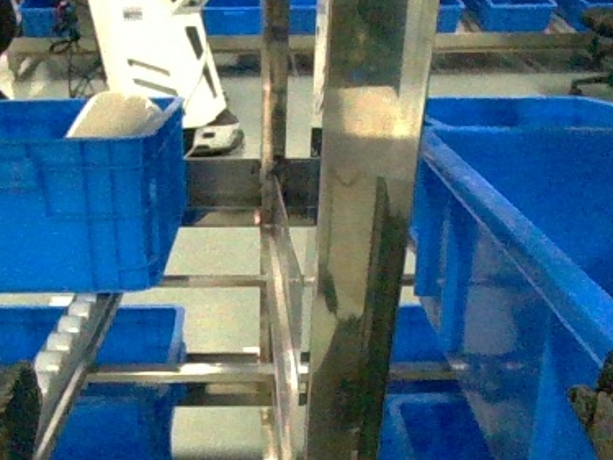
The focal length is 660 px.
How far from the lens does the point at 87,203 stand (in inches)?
25.25

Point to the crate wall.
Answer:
(572, 272)

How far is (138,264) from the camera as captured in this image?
67.3 cm

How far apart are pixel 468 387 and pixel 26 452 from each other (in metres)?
0.451

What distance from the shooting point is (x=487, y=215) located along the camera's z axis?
0.416 metres

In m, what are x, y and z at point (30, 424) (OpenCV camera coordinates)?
(-0.041, 0.029, 0.097)

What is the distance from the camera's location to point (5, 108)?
3.212ft

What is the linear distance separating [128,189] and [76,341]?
0.154m

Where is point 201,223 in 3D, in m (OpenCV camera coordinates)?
(-0.169, -0.010, 1.057)

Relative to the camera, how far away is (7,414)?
0.088m

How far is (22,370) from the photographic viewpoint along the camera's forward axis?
9.4 centimetres

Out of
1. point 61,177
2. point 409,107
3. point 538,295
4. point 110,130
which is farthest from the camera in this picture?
point 110,130

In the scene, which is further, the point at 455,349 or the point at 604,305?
the point at 455,349

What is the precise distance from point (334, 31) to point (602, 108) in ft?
2.887

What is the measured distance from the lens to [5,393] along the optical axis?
8.9cm

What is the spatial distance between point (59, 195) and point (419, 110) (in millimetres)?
474

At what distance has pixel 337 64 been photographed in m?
0.242

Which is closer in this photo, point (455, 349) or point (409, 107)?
point (409, 107)
